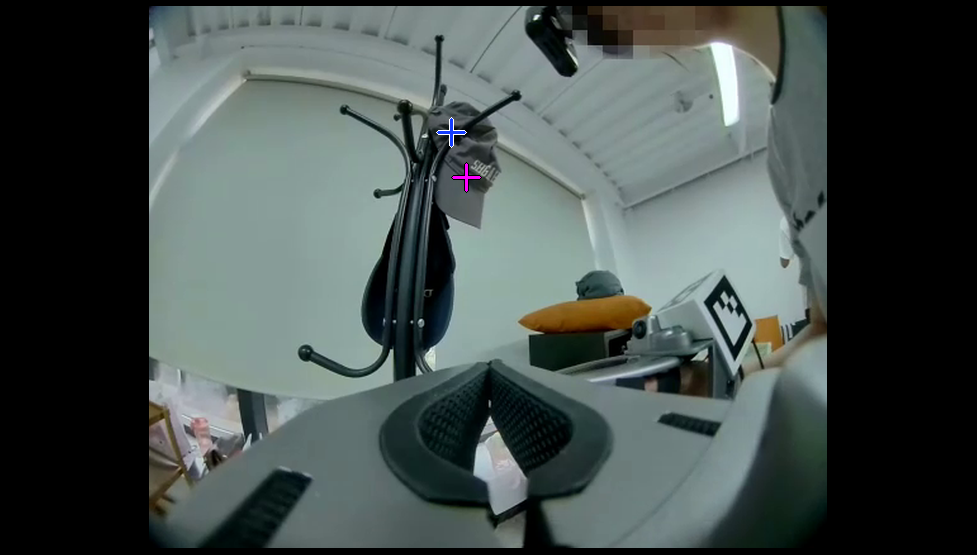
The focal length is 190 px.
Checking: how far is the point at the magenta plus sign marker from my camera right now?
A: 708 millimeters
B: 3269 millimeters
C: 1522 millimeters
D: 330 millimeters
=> D
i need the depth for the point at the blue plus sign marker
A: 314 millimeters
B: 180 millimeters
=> A
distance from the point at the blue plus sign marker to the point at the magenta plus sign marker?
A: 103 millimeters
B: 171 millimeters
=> A
